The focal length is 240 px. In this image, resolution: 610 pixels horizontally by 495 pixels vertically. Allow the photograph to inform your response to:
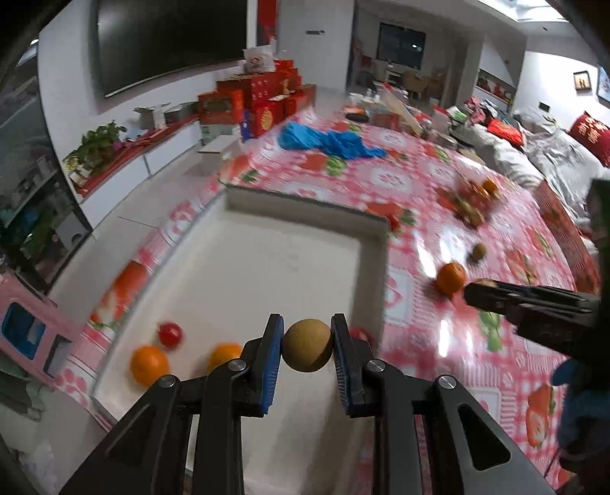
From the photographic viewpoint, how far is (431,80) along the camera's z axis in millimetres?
3337

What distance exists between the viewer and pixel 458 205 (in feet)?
1.11

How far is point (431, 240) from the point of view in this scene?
29.5cm

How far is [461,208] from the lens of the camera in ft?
1.09

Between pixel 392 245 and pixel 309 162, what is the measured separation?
233 millimetres

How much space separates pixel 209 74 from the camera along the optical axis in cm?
163.9

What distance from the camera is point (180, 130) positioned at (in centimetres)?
137.9

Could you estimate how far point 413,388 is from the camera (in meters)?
0.07

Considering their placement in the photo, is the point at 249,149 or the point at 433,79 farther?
the point at 433,79

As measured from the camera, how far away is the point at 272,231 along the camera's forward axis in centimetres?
27.9

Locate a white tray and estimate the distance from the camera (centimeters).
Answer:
[267,267], 24.5 centimeters

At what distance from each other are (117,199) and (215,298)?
1434mm

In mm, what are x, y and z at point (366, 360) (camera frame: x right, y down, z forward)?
(23, 39, 84)

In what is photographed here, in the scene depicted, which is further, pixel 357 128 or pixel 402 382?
pixel 357 128

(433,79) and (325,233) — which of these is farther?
(433,79)

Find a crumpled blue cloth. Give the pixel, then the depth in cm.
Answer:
(328, 143), 44.9 cm

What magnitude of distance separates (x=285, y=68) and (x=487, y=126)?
2188 millimetres

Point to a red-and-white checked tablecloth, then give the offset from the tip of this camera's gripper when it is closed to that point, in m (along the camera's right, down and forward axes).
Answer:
[431,213], offset (0.198, -0.110, 0.205)

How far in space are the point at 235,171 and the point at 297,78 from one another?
281.7 centimetres

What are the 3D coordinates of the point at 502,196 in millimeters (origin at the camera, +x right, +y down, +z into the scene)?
(384, -127, 333)
